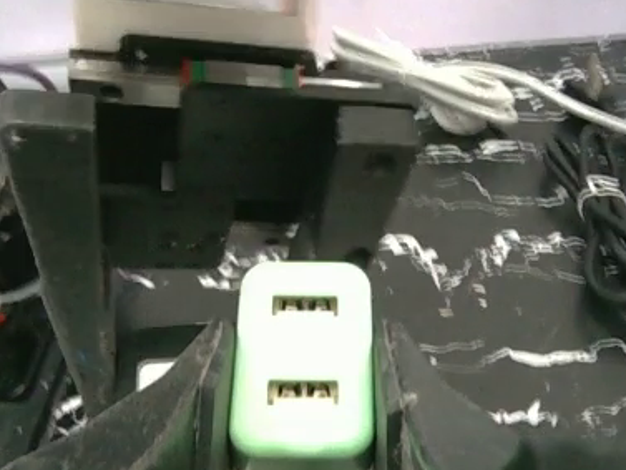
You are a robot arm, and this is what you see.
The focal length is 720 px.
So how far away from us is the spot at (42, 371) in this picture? Close to 46.1 cm.
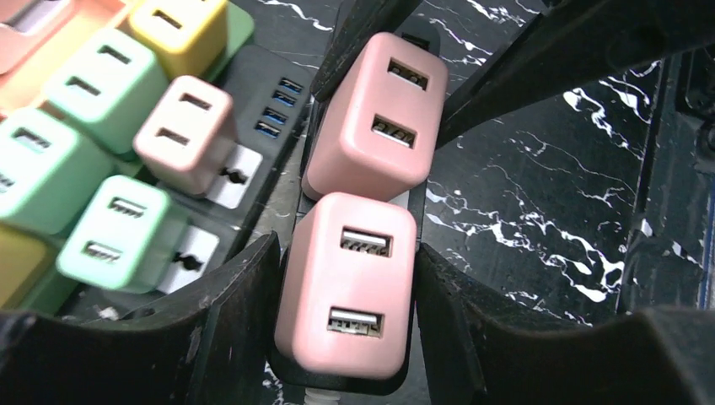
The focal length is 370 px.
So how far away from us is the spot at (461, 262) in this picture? Close to 24.4 cm.
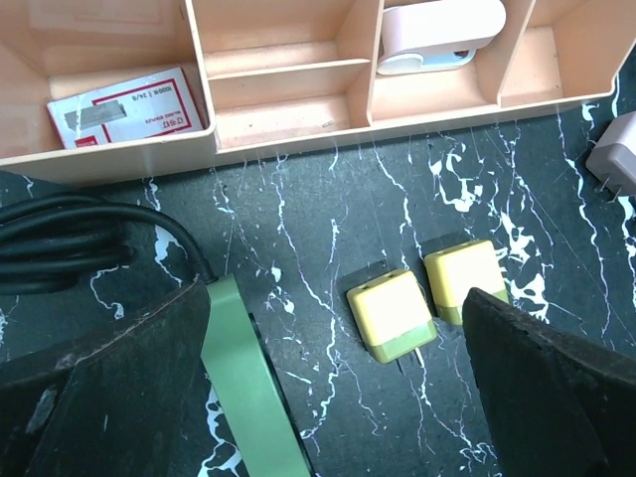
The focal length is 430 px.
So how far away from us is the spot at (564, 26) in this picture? Close to 27.9 cm.
